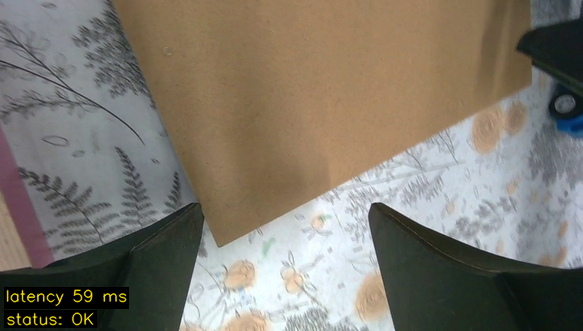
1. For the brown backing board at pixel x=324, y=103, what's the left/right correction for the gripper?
2.1 centimeters right
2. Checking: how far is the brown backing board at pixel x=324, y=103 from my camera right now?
17.6 centimeters
